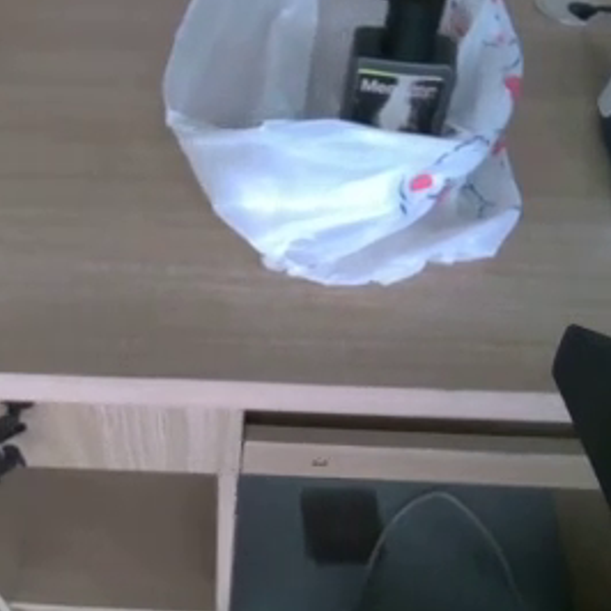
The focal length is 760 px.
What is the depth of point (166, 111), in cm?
56.3
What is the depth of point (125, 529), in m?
1.035
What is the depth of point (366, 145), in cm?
41.0
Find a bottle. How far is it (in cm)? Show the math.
Location: (405, 56)
Edges: (352, 44), (456, 61)
Span in the image = sqrt((456 - 352)^2 + (61 - 44)^2) = 105 px
Actual span: about 6.1 cm
Depth = focal length * actual span / span in the image = 760 * 6.1 / 105 = 44.2 cm
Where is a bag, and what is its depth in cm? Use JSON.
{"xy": [359, 203], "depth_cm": 42.8}
